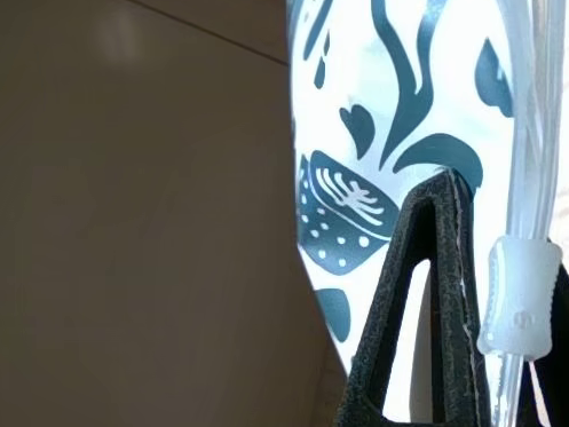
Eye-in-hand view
(1) depth of the point at (x=140, y=144)
A rough figure will do.
Solution: 17 in
(2) Could you estimate how far the point at (x=200, y=72) is from the camera? A rough figure will do.
Solution: 18 in
(3) For this image, determine the depth of the point at (x=160, y=313). A rough figure will do.
Solution: 17 in
(4) what depth is the point at (x=297, y=330) at
A rough figure will do.
Solution: 18 in
(5) What's the distance from my viewpoint to the point at (x=103, y=341)? A rough figure will do.
Solution: 17 in
(6) Please determine how far apart the point at (x=297, y=330) and the point at (x=160, y=313) are. A rough figure will do.
Solution: 3 in
(7) I'd like to know the distance between the point at (x=103, y=341) and the point at (x=202, y=191). A rough figure will do.
Solution: 4 in
(8) How long would a straight line from the point at (x=200, y=72) to the point at (x=140, y=144) be? A rough figure will do.
Solution: 2 in
